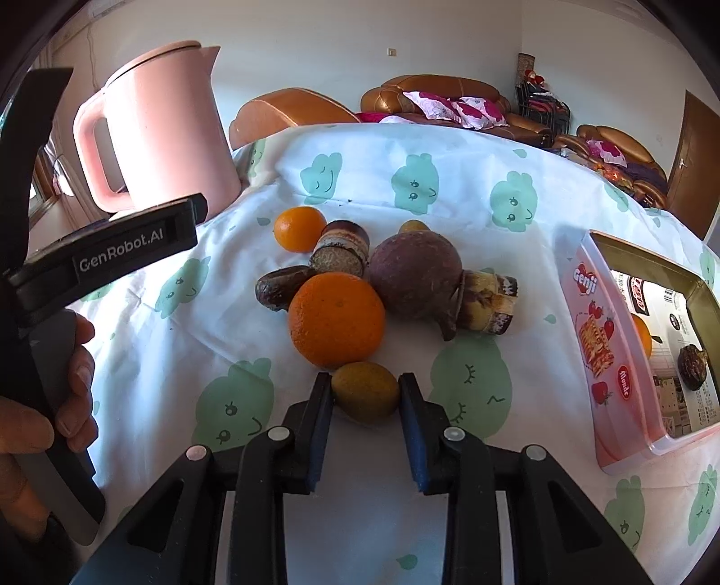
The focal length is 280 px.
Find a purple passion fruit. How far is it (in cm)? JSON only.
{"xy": [416, 278], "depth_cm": 12.7}
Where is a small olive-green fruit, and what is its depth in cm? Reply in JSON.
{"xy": [365, 393], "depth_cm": 10.6}
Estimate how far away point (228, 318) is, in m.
0.160
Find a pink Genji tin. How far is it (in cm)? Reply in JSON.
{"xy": [599, 333], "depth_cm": 11.6}
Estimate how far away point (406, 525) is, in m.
0.086
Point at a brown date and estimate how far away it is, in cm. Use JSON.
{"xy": [284, 287], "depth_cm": 13.9}
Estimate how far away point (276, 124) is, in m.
0.955
